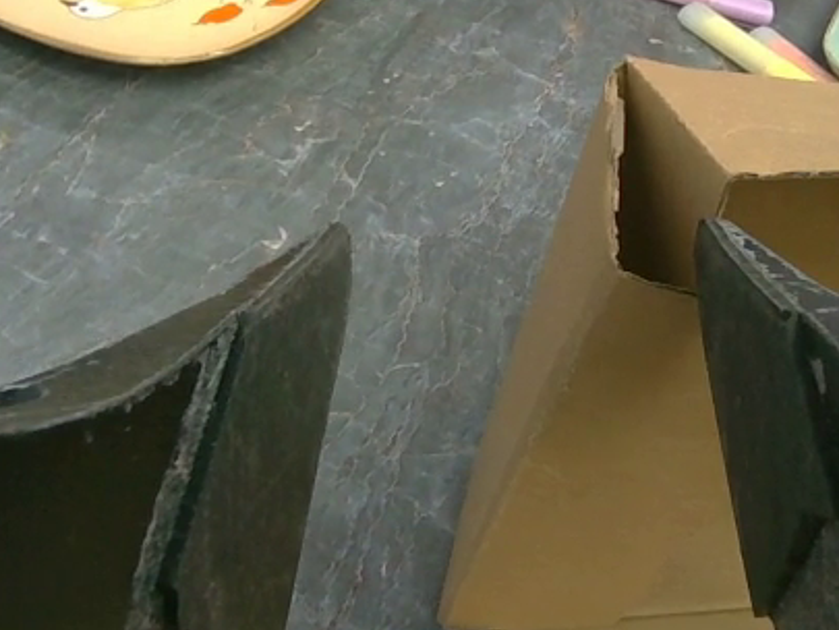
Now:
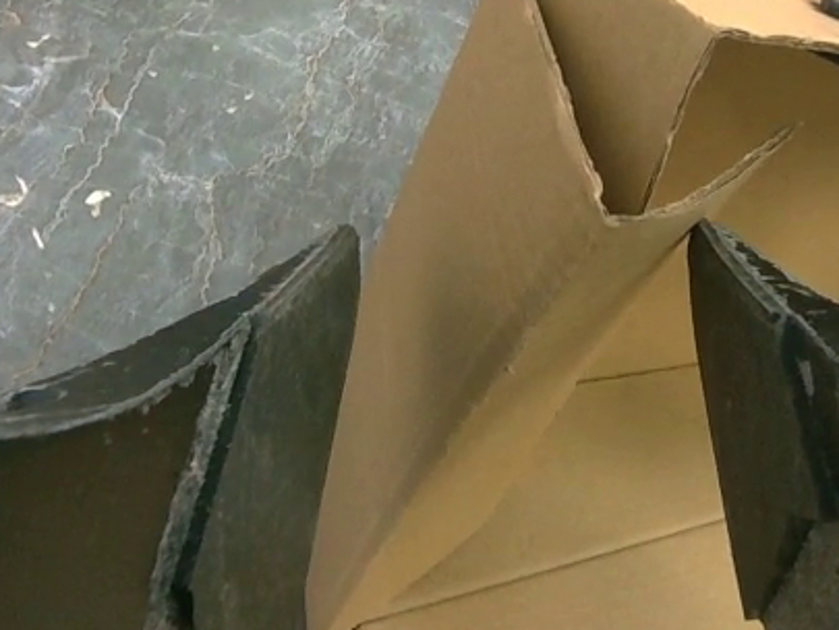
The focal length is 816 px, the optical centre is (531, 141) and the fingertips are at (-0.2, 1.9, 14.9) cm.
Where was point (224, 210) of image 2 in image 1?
[427, 263]
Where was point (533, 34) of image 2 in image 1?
[606, 139]
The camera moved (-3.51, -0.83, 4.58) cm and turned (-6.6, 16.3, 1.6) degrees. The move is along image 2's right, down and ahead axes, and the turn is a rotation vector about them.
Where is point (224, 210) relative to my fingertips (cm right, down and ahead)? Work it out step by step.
Match in image 1: (427, 263)
Lens distortion: small
Without the rotation = (427, 263) rotated by (6.6, -16.3, -1.6) degrees = (180, 180)
Disparity in x = 180 − 224 = -44 px
Pixels from centre = 180 − 531 = -351 px
Depth = (focal length × move right − pixels from centre × move ahead) / disparity = (816 × (-3.51) − (-351) × 4.58) / (-44) = (-2864.16 − (-1607.58)) / (-44) = -1256.58 / (-44) = 28.6 cm
Right of the camera = (x − centre x) × depth / focal length = (224 − 531) × 28.6 / 816 = -10.8 cm
Down from the camera = (y − centre y) × depth / focal length = (210 − 141) × 28.6 / 816 = 2.4 cm
From the fingertips = (right, down, depth) − fingertips = (-10.8, 2.4, 28.6) − (-0.2, 1.9, 14.9) = (-10.6, 0.5, 13.7) cm
If I closed now, would that point be between the fingertips? no
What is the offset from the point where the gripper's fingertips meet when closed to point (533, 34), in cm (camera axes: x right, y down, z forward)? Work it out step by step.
Match in image 1: (606, 139)
Lens distortion: small
Without the rotation = (606, 139) rotated by (6.6, -16.3, -1.6) degrees = (370, 44)
Disparity in x = 370 − 533 = -163 px
Pixels from centre = 370 − 531 = -161 px
Depth = (focal length × move right − pixels from centre × move ahead) / disparity = (816 × (-3.51) − (-161) × 4.58) / (-163) = (-2864.16 − (-737.38)) / (-163) = -2126.78 / (-163) = 13.0 cm
Right of the camera = (x − centre x) × depth / focal length = (533 − 531) × 13.0 / 816 = 0.0 cm
Down from the camera = (y − centre y) × depth / focal length = (34 − 141) × 13.0 / 816 = -1.7 cm
From the fingertips = (right, down, depth) − fingertips = (0.0, -1.7, 13.0) − (-0.2, 1.9, 14.9) = (0.2, -3.6, -1.9) cm
If I closed now, would that point be between the fingertips? no
